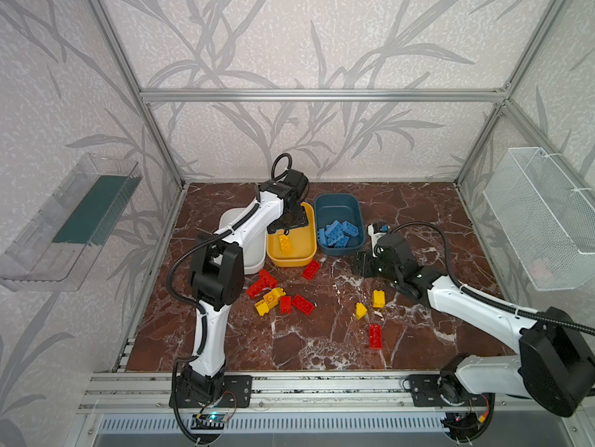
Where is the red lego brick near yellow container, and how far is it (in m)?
(314, 266), 0.961 m
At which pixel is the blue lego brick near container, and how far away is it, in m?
(346, 226), 1.016 m
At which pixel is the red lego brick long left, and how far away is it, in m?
(254, 290), 0.903 m
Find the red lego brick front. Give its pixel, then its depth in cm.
(374, 329), 83.6 cm
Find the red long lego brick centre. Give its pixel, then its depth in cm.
(299, 302), 88.9 cm
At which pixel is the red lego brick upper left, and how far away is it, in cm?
(266, 280), 91.9 cm
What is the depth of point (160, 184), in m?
1.146
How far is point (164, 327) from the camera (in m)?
0.861
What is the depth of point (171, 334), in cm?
84.7
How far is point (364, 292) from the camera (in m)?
0.925
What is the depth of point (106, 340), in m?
0.831
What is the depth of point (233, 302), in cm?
57.4
